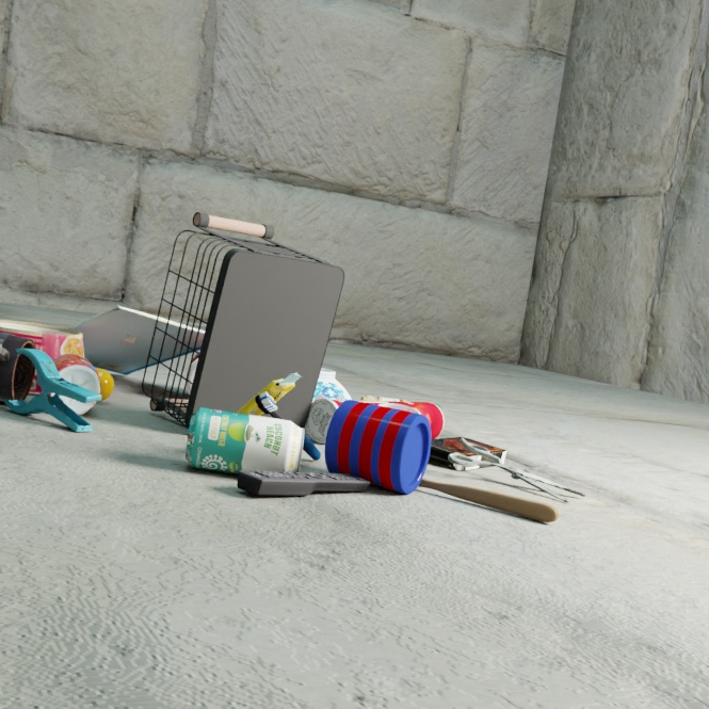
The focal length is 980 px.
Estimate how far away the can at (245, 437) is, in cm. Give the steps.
Edge pixels: (188, 436), (303, 452)
Physical span across the line of sight ≈ 10.4 cm
Span in the image = sqrt((303 - 188)^2 + (452 - 436)^2) = 116 px
Distance from the camera = focal length * physical span / span in the image = 980 * 10.4 / 116 = 87.9 cm
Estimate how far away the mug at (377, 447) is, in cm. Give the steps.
Edge pixels: (326, 435), (429, 457)
Physical span across the line of sight ≈ 10.0 cm
Span in the image = sqrt((429 - 326)^2 + (457 - 435)^2) = 105 px
Distance from the camera = focal length * physical span / span in the image = 980 * 10.0 / 105 = 93.3 cm
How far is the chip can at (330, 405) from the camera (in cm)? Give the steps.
Edge pixels: (306, 421), (443, 413)
Physical span across the line of sight ≈ 16.8 cm
Span in the image = sqrt((443 - 306)^2 + (421 - 413)^2) = 137 px
Distance from the camera = focal length * physical span / span in the image = 980 * 16.8 / 137 = 120.2 cm
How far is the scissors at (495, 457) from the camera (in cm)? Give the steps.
Edge pixels: (432, 447), (584, 493)
Physical span across the line of sight ≈ 17.0 cm
Span in the image = sqrt((584 - 432)^2 + (493 - 447)^2) = 159 px
Distance from the camera = focal length * physical span / span in the image = 980 * 17.0 / 159 = 104.8 cm
